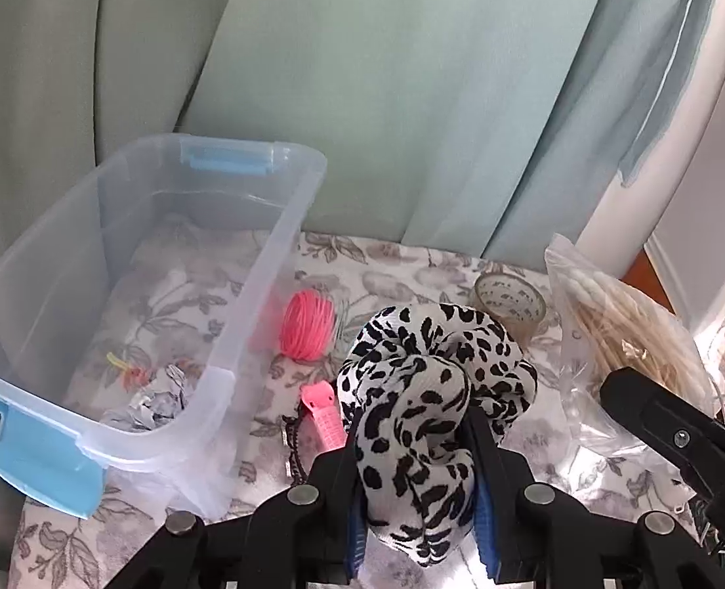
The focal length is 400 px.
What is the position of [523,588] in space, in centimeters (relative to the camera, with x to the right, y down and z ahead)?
(11.8, 22.8, 23.2)

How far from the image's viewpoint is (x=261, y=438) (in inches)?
12.45

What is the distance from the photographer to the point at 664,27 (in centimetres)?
24.9

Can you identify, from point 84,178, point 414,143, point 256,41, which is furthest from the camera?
point 414,143

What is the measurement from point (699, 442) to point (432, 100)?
1.300 ft

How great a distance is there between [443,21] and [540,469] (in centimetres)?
43.5

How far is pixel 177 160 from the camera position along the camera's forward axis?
364mm

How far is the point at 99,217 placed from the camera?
308 millimetres

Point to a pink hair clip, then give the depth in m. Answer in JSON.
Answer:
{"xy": [322, 413], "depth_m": 0.318}

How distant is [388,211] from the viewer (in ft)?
1.602

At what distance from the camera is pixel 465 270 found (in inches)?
20.37

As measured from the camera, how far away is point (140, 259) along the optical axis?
41.9 centimetres

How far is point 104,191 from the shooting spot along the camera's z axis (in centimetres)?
30.7

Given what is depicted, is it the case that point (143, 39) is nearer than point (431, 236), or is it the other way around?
point (143, 39)

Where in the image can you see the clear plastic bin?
(260,285)

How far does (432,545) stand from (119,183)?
1.276 ft

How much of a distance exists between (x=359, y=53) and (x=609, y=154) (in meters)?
0.307

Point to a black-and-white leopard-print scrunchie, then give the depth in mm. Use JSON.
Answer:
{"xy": [430, 390], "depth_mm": 103}

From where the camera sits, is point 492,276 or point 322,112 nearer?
point 322,112

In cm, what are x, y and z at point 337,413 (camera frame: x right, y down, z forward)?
(-2.2, 9.7, 32.0)
